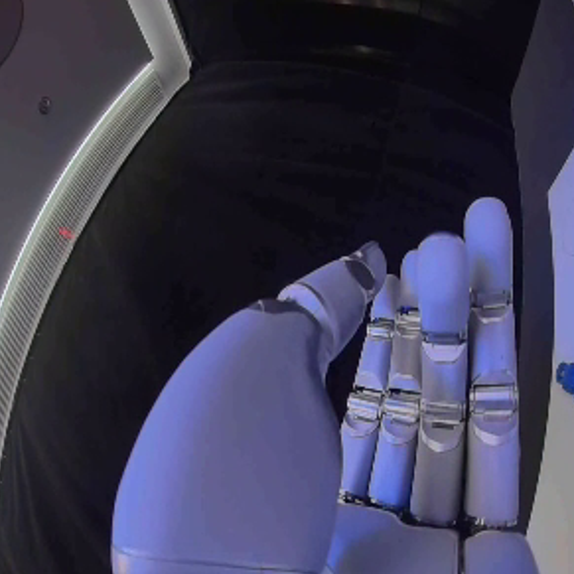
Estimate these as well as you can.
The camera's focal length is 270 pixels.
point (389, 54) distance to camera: 118 cm
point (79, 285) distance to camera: 112 cm
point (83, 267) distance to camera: 117 cm
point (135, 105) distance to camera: 155 cm
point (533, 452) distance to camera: 17 cm
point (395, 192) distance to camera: 83 cm
